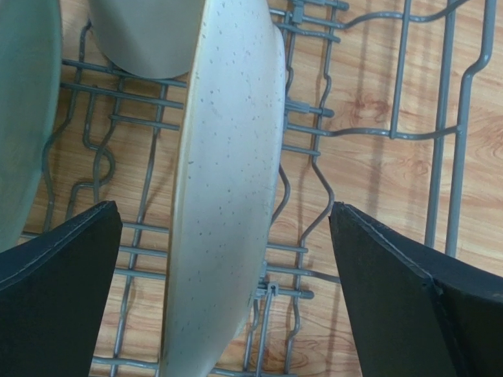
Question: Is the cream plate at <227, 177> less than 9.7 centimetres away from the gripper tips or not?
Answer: Yep

